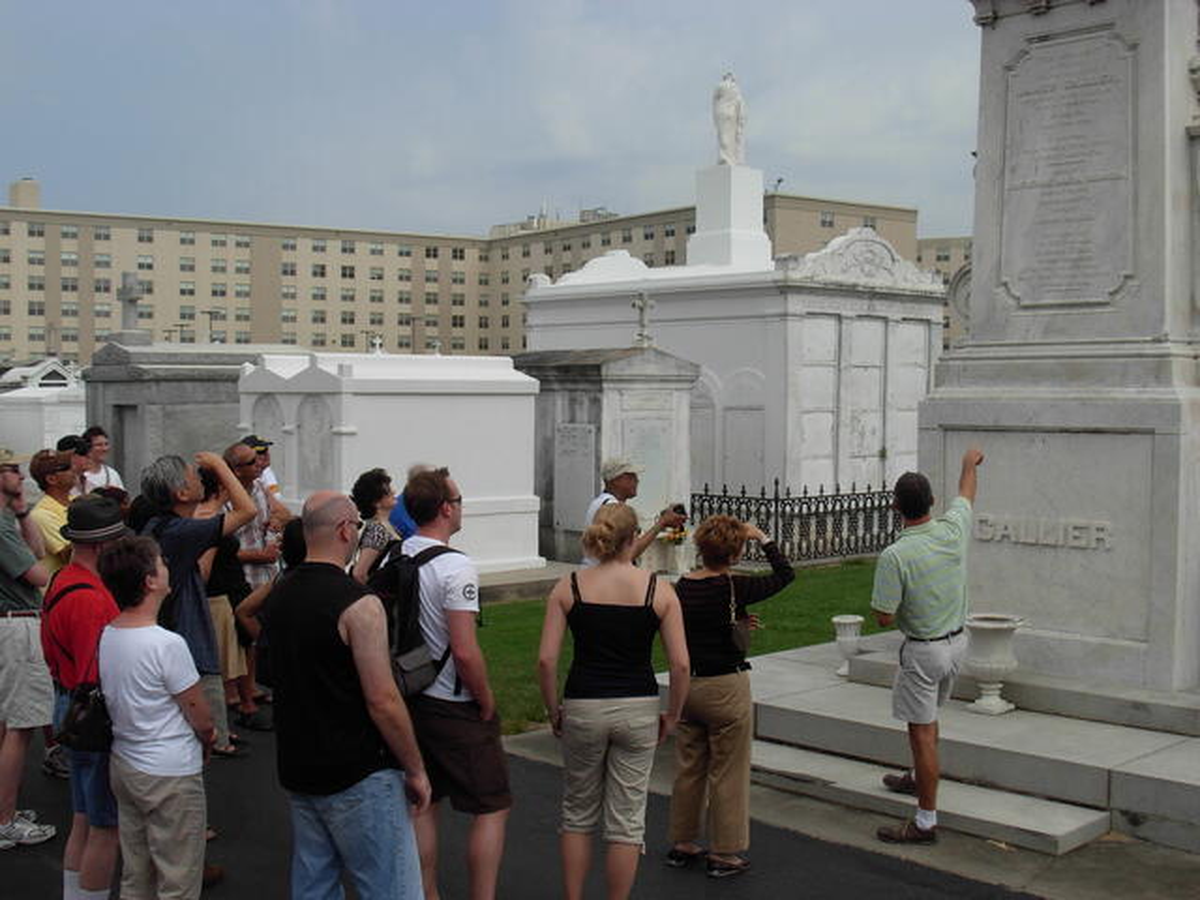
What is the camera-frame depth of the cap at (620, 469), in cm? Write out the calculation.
Edge pixels: (601, 475), (641, 469)
True size parallel to the image plane ≈ 24.9 cm
Apparent size = sqrt((641 - 601)^2 + (475 - 469)^2) = 40 px
Focal length ≈ 1560 px
Depth = focal length * true size / apparent size = 1560 * 24.9 / 40 = 971.1 cm
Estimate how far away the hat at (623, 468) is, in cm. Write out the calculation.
Edge pixels: (601, 475), (641, 469)
True size parallel to the image plane ≈ 25.0 cm
Apparent size = sqrt((641 - 601)^2 + (475 - 469)^2) = 40 px
Depth = focal length * true size / apparent size = 1560 * 25.0 / 40 = 975.0 cm
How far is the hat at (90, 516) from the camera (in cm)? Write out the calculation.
Edge pixels: (61, 528), (127, 528)
True size parallel to the image plane ≈ 24.8 cm
Apparent size = 127 - 61 = 66 px
Depth = focal length * true size / apparent size = 1560 * 24.8 / 66 = 586.2 cm
